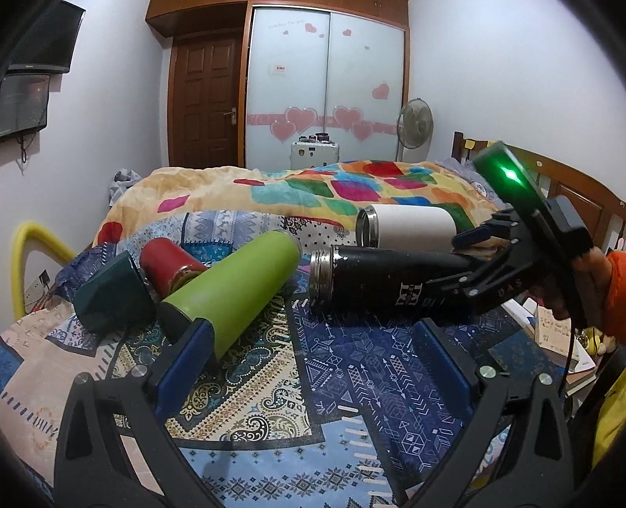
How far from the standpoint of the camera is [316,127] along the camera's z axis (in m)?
1.94

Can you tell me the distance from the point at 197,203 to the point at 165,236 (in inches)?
4.58

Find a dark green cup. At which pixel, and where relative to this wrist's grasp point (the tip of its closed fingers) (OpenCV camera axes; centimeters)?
(112, 295), offset (-19.5, 0.8, 3.9)

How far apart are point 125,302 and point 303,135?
208.4cm

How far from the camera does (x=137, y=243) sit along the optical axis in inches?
18.46

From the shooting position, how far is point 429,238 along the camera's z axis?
29.8 cm

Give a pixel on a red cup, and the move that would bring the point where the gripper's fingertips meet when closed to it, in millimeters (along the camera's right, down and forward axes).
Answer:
(168, 266), offset (-145, -20, 79)

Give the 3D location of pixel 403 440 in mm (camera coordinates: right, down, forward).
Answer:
(61, 128, 117)

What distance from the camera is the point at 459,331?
0.21m

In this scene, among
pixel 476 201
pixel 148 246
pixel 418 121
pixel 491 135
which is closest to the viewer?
pixel 148 246

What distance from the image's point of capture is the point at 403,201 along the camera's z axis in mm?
789

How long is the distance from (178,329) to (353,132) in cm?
223.9

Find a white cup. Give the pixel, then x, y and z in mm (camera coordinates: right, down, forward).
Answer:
[407,231], at (120, -27, 292)

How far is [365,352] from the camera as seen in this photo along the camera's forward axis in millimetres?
195

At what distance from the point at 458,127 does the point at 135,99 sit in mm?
2707

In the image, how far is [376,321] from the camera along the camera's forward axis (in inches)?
9.14

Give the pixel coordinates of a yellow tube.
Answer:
(17, 267)

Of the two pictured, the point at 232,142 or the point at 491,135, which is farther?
the point at 232,142

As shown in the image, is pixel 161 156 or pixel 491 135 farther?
pixel 161 156

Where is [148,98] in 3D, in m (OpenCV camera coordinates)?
(-1.655, -1.539, 1.600)

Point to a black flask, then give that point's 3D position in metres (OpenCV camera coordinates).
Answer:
(384,283), at (0.066, 0.030, 0.217)

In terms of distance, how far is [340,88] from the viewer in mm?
1790

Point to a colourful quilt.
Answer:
(313, 192)
